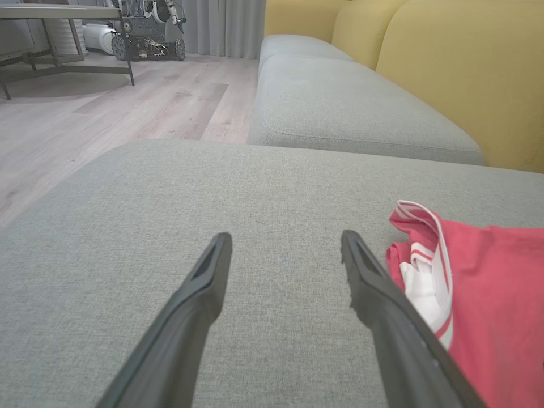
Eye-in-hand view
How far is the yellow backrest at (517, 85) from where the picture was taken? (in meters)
about 0.609 m
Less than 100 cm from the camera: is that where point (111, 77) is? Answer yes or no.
no
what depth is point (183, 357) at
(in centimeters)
about 6.3 cm
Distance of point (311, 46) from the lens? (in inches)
about 76.3 in
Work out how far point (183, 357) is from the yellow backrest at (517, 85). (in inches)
about 34.0 in
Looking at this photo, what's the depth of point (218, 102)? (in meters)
about 1.878 m
